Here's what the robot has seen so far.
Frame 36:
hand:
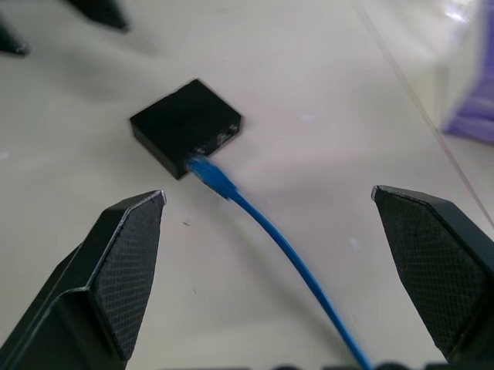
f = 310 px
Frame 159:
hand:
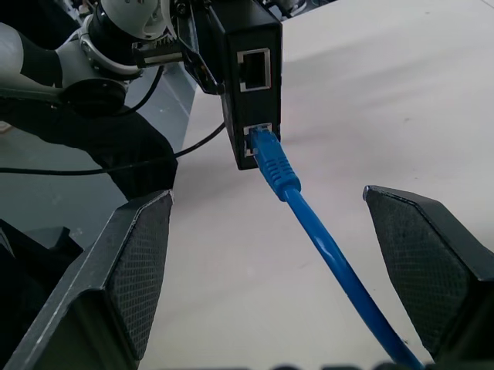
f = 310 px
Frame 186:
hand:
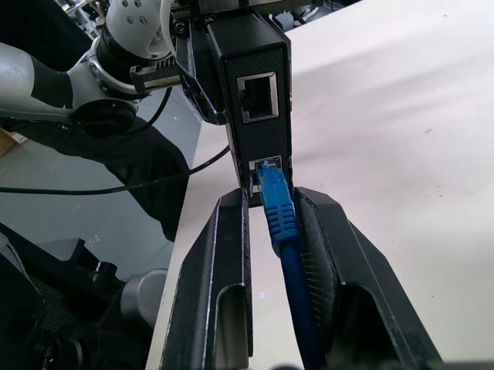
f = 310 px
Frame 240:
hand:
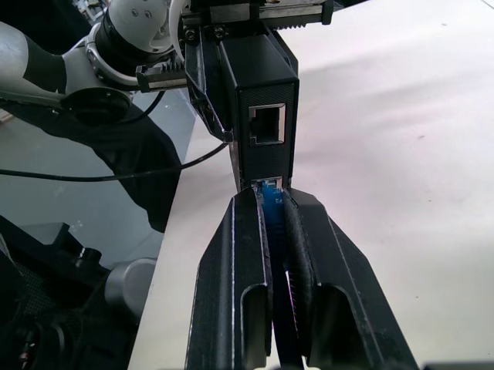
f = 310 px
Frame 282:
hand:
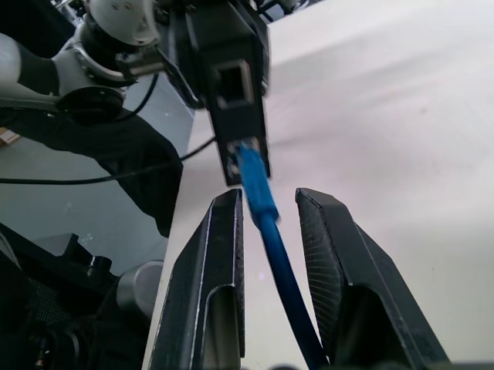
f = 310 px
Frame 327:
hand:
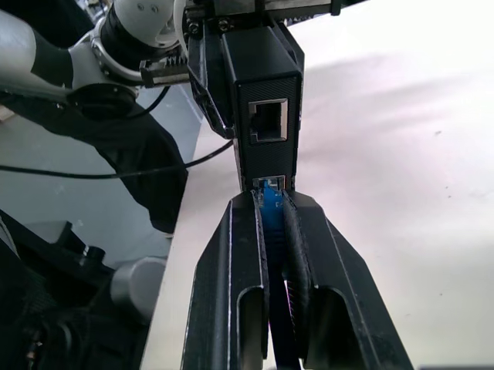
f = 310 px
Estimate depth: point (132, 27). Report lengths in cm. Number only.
24.0
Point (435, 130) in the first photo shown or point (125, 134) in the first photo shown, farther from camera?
point (435, 130) in the first photo shown
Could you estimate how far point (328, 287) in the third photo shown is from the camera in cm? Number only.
6.1
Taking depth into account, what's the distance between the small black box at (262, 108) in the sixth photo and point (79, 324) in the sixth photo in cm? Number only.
34.3
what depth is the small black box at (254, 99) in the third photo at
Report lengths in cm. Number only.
10.0
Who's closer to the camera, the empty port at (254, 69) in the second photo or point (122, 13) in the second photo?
empty port at (254, 69) in the second photo
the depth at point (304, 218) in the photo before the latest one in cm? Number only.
9.0
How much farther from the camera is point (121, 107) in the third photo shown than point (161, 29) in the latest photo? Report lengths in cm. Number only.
5.2
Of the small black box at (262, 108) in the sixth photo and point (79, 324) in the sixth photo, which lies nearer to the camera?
small black box at (262, 108) in the sixth photo
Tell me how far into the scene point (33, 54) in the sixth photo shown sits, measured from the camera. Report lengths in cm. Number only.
25.3
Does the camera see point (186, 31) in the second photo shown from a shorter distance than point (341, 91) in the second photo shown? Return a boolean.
True
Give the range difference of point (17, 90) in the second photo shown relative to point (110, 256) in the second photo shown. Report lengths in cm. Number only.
20.4
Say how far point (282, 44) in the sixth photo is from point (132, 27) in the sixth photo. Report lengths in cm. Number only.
18.3
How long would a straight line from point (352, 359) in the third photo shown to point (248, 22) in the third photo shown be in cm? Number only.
11.0
